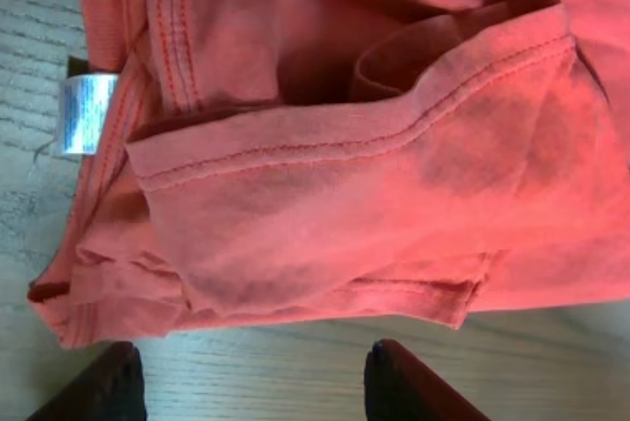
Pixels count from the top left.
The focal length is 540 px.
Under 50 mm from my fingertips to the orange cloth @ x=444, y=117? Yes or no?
no
